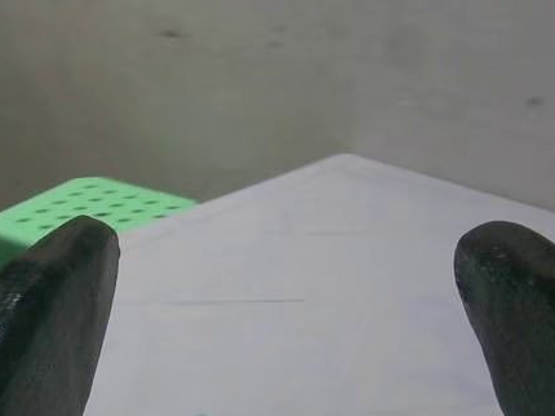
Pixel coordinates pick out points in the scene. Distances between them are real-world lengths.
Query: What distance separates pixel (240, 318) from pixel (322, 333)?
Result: ~5.4 centimetres
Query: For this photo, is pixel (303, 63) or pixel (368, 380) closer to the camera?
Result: Closer: pixel (368, 380)
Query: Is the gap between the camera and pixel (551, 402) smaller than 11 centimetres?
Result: Yes
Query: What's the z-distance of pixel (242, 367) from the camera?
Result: I'd say 29.7 centimetres.
